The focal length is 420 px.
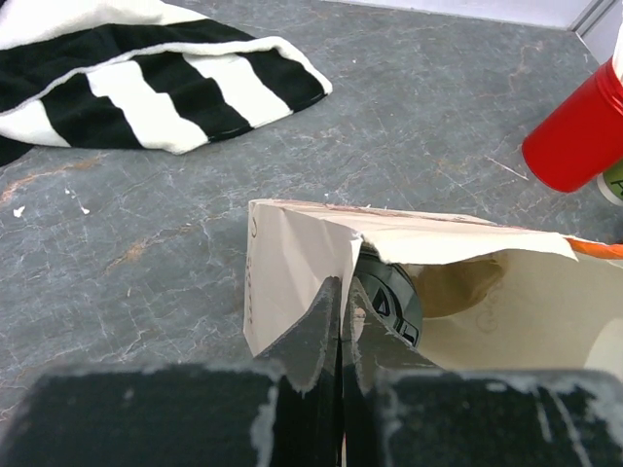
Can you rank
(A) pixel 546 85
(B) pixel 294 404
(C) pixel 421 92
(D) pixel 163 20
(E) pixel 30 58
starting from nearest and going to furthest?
(B) pixel 294 404 < (E) pixel 30 58 < (D) pixel 163 20 < (C) pixel 421 92 < (A) pixel 546 85

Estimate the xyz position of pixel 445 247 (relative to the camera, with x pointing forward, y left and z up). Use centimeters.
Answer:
(11.4, -3.7, -0.4)

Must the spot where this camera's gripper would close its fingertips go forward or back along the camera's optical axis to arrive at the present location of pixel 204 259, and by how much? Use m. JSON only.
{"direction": "forward", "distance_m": 0.239}

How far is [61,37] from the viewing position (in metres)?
0.42

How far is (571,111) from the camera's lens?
0.50m

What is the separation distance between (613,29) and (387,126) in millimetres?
606

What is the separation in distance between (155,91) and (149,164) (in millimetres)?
85

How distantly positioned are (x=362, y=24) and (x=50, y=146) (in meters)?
0.44

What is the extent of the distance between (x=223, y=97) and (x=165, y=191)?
131 millimetres

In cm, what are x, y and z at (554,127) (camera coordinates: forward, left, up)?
(52.8, -32.1, 14.0)

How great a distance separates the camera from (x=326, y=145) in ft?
1.60

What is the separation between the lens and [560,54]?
739 mm

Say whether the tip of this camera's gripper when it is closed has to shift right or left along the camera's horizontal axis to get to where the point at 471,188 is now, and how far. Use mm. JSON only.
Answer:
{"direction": "right", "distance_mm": 192}

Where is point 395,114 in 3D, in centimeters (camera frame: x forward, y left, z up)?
(54.3, -11.1, 15.6)

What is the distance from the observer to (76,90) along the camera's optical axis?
407mm

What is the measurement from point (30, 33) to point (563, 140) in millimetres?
589

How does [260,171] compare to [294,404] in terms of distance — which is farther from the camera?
[260,171]

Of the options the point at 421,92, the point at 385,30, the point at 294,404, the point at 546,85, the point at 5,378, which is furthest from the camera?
the point at 546,85

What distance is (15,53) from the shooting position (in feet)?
1.28

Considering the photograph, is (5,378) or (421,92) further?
(421,92)

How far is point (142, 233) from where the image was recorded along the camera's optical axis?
0.39m

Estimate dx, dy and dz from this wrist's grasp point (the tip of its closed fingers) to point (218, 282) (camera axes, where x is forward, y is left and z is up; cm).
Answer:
(23.2, 9.2, -2.4)

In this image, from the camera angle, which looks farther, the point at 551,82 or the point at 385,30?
the point at 551,82

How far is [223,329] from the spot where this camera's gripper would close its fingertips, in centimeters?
23.8

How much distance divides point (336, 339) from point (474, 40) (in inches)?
28.65

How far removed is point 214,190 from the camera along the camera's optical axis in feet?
1.39

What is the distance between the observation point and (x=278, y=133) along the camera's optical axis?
477mm
